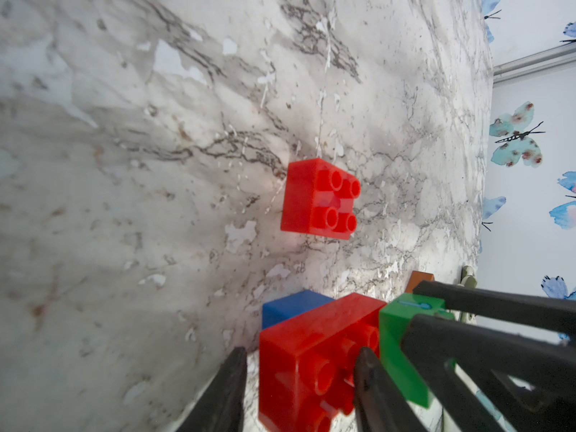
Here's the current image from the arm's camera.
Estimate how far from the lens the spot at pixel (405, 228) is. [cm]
21.5 cm
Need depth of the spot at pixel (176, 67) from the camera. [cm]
8.0 cm
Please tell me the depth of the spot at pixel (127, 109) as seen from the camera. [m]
0.072 m
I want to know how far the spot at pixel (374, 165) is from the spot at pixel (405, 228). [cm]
7.7 cm
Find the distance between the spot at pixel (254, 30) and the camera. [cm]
9.9 cm
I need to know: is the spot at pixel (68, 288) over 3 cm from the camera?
yes
